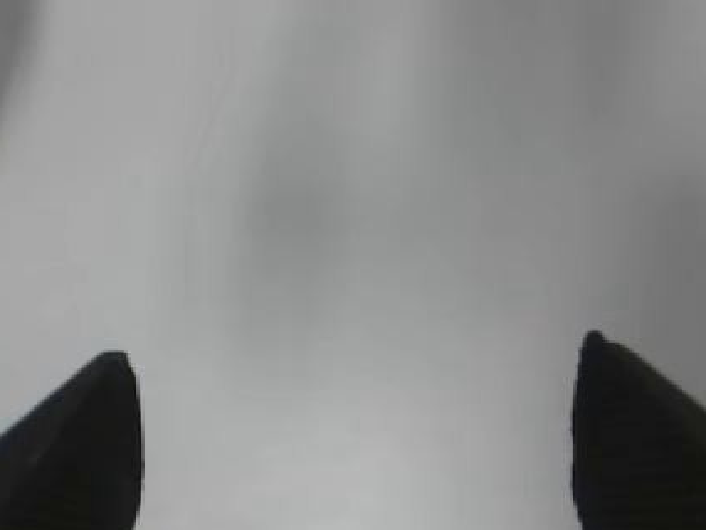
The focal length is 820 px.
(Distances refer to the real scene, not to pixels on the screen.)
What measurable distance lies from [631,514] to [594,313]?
0.327 ft

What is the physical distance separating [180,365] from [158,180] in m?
0.045

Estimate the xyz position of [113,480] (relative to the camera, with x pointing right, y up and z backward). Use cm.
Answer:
(-3.1, -2.8, -10.9)

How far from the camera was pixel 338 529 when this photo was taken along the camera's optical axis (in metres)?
0.202

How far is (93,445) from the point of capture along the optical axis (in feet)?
0.333

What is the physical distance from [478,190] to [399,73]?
0.034m

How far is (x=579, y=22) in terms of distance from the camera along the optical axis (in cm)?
19.4

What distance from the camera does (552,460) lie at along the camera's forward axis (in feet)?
0.649

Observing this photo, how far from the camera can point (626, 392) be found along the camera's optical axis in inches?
4.01

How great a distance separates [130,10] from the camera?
20.1 cm

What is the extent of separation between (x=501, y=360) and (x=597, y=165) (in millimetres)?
52

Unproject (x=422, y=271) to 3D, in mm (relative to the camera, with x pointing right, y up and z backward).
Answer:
(17, -2, -198)

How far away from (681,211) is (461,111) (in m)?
0.057

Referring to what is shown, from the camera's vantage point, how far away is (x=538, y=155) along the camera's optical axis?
195 millimetres

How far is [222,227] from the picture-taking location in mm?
201

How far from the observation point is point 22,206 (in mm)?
204

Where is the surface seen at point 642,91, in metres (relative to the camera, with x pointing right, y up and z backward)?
(0.069, 0.041, -0.193)
